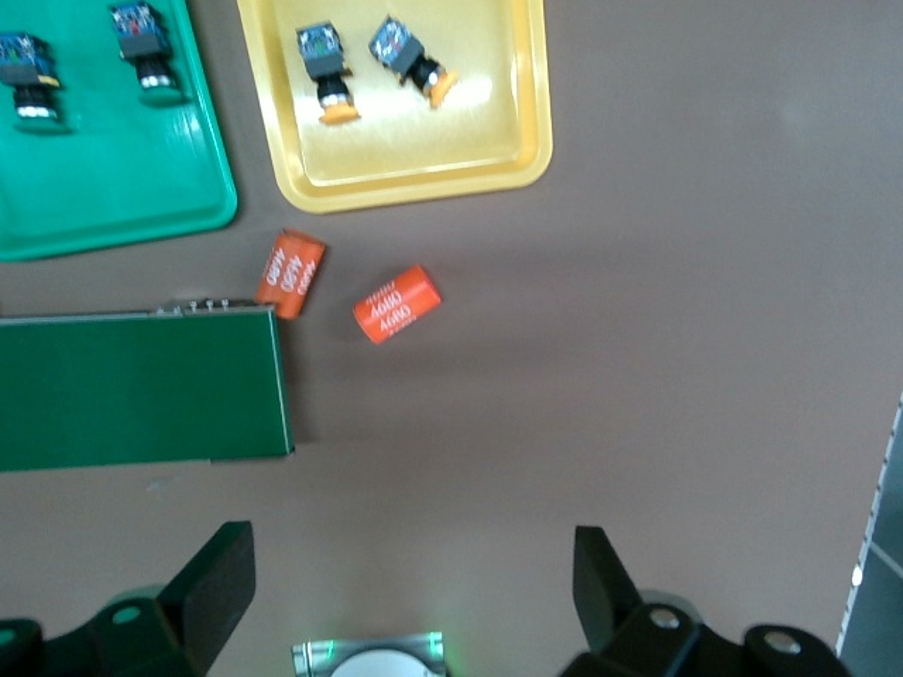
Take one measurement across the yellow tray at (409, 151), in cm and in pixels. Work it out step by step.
Physical span ≈ 26.4 cm
Edge pixels: (261, 108), (547, 87)
Span in pixels = √((547 - 261)² + (108 - 87)²) = 287 px
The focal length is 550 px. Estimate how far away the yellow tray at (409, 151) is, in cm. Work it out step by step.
Distance = focal length × physical span / span in pixels = 550 × 26.4 / 287 = 50.6 cm
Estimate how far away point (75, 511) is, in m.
0.629
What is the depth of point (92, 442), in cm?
53.2
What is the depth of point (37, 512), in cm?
62.6
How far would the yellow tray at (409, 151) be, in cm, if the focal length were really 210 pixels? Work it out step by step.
Distance = focal length × physical span / span in pixels = 210 × 26.4 / 287 = 19.3 cm
